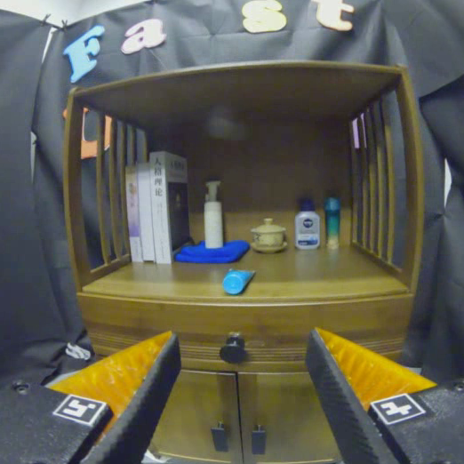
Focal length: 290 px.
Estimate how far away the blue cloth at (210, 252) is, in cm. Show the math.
Real size ≈ 16.3 cm
Edges: (175, 255), (247, 250)
Size in the image = √((247 - 175)² + (255 - 250)²) = 72 px
Distance = focal length · real size / size in the image = 290 · 16.3 / 72 = 65.7 cm
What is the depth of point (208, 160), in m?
0.726
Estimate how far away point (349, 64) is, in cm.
34.4
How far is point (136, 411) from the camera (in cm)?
7.0
